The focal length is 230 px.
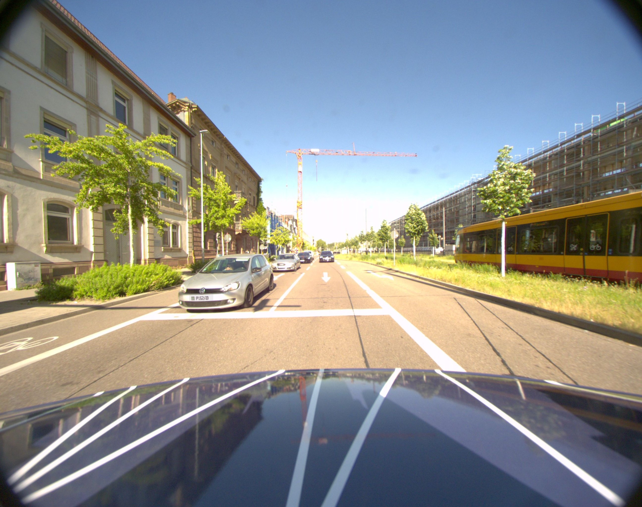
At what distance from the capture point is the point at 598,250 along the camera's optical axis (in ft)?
28.2

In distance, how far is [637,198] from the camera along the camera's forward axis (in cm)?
739

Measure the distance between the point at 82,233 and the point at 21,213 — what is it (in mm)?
2342

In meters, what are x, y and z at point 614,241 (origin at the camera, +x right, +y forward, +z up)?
(10.20, 7.88, 0.49)

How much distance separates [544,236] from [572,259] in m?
1.69

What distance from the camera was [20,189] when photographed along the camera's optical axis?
29.7 ft

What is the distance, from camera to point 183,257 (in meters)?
19.4

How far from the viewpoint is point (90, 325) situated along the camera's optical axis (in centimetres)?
541

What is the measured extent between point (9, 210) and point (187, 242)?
36.6ft

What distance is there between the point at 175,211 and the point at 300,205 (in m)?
37.7

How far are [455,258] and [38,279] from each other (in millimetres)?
24472

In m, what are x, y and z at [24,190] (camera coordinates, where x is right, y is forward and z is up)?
(-12.11, 9.17, 2.68)

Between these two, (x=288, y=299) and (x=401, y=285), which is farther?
(x=401, y=285)

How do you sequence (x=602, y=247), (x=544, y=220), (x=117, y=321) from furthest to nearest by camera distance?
1. (x=544, y=220)
2. (x=602, y=247)
3. (x=117, y=321)

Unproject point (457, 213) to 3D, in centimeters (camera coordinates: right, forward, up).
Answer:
(4507, 7492, 1402)

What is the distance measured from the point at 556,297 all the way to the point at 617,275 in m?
4.84

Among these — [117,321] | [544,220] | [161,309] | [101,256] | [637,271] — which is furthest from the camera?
[101,256]

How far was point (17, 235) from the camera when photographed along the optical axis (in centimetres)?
899

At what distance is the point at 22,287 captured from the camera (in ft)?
28.8

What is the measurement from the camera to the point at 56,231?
34.2 feet

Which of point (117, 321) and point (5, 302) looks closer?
point (117, 321)

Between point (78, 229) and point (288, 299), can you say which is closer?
point (288, 299)

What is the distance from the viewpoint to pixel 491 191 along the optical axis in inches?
364
